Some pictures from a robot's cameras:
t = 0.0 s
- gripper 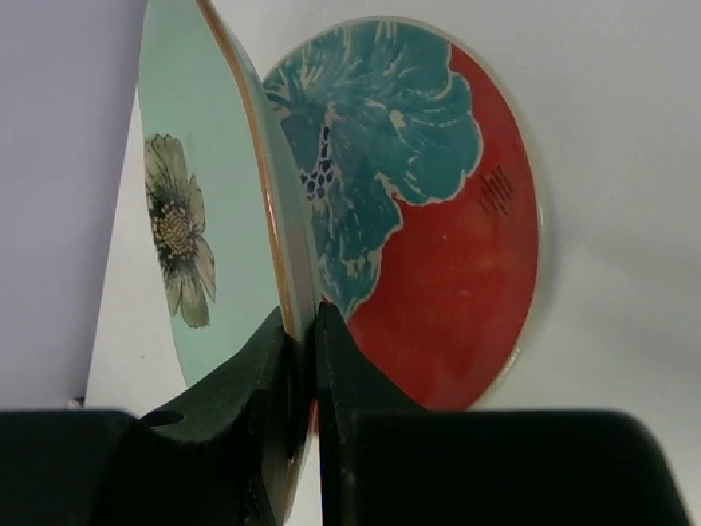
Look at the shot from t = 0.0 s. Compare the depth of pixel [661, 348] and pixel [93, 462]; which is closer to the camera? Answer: Pixel [93, 462].
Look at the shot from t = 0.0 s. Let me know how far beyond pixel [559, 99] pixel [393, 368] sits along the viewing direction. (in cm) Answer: Approx. 4.6 cm.
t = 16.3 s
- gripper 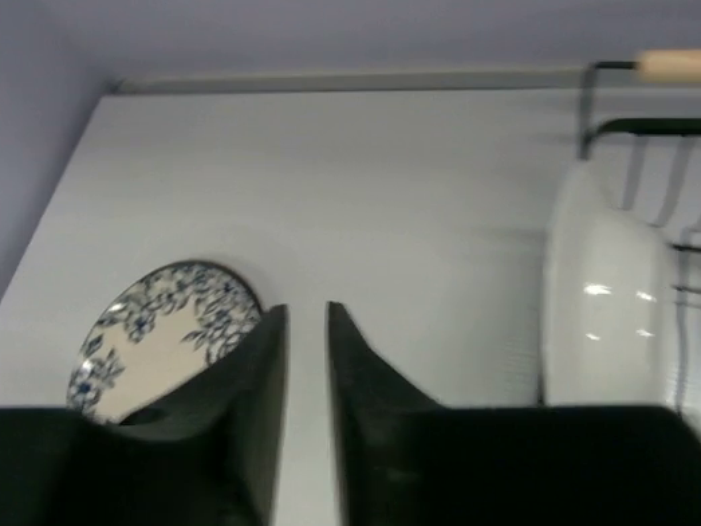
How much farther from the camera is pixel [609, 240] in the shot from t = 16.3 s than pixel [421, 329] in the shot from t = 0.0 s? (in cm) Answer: 4.0 cm.
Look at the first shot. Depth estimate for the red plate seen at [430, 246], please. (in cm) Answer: Approx. 24.0 cm.
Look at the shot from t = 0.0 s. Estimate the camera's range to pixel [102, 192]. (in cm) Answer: Approx. 51.3 cm.
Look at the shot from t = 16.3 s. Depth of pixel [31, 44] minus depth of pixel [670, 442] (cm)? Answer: Approx. 64.1 cm.
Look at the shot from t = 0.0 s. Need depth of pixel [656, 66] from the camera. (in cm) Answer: Approx. 18.8 cm.
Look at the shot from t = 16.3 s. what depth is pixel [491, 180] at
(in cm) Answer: Approx. 52.4 cm.
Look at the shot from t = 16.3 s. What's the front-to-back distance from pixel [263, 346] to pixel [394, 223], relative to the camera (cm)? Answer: Approx. 42.7 cm.
